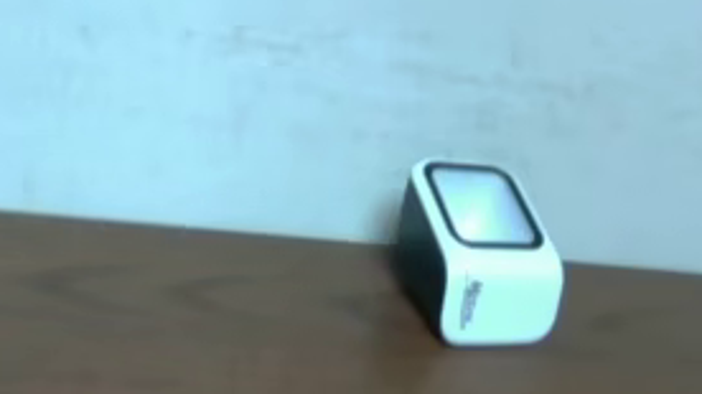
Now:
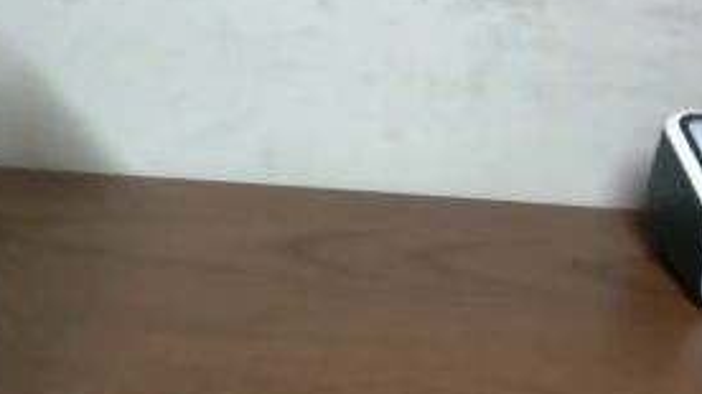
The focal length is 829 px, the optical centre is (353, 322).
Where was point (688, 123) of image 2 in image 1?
[431, 171]
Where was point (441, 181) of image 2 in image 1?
[206, 215]
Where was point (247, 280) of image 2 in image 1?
[0, 317]
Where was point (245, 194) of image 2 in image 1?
[2, 223]
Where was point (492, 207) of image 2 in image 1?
[256, 240]
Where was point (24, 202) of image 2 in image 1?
out of view
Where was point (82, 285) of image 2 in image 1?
out of view
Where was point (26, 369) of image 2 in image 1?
out of view
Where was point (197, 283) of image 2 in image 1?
out of view
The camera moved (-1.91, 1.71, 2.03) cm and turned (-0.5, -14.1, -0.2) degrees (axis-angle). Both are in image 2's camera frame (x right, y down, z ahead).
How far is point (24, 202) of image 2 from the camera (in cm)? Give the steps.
In image 1: out of view, so can't triangulate
Depth ≈ 55.8 cm
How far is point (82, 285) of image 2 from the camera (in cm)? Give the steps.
In image 1: out of view, so can't triangulate
Depth ≈ 47.3 cm
